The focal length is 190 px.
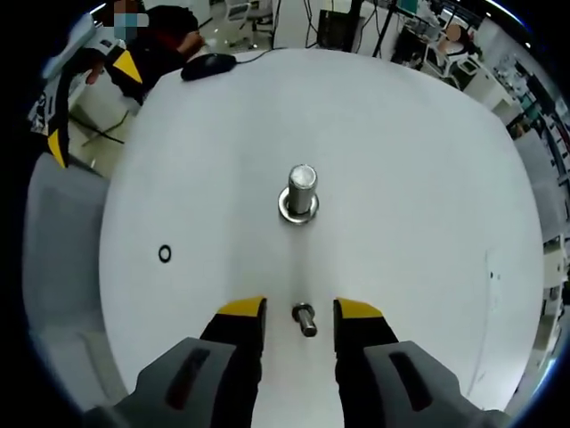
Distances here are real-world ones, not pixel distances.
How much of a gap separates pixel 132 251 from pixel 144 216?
0.045m

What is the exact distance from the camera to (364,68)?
0.837ft

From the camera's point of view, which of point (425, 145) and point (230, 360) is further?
point (425, 145)

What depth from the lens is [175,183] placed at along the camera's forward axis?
7.20 inches

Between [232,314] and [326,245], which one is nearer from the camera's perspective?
[232,314]

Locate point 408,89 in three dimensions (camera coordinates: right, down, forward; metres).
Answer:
(0.222, -0.245, 0.246)

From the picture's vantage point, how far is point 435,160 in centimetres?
20.1

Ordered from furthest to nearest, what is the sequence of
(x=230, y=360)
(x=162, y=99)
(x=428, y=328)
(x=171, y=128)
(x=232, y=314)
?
1. (x=162, y=99)
2. (x=171, y=128)
3. (x=428, y=328)
4. (x=232, y=314)
5. (x=230, y=360)

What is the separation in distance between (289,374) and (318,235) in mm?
137

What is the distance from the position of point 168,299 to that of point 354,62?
468 millimetres

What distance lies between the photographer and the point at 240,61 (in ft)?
0.826

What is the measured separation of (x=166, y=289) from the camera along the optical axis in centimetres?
15.2

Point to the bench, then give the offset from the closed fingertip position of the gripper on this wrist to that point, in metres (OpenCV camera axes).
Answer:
(427, 178), offset (0.168, -0.112, 0.066)

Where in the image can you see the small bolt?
(304, 316)

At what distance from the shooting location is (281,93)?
222 millimetres

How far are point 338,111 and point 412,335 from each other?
11.06 inches

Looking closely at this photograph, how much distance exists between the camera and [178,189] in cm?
18.1

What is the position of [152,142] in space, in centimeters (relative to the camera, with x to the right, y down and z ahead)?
(-19.8, -10.9, 20.1)

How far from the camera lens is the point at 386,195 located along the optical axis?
0.183 m
